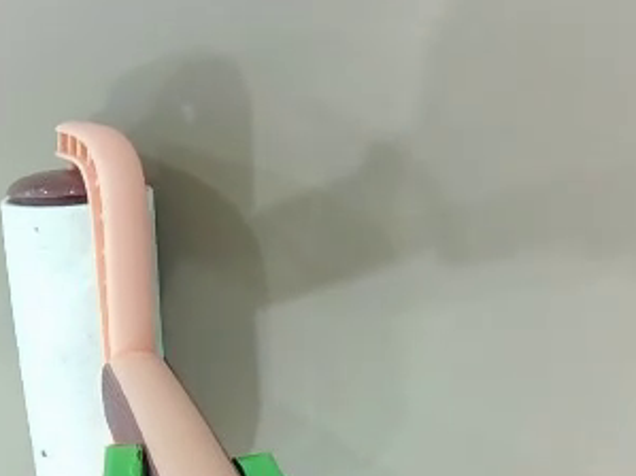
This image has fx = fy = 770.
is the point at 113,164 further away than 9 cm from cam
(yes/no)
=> yes
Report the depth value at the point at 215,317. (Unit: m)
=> 0.241 m
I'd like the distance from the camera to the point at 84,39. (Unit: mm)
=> 234 mm
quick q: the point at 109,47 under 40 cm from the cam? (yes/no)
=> yes
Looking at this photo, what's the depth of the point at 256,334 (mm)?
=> 237 mm
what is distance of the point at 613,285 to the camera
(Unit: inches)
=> 7.8 in
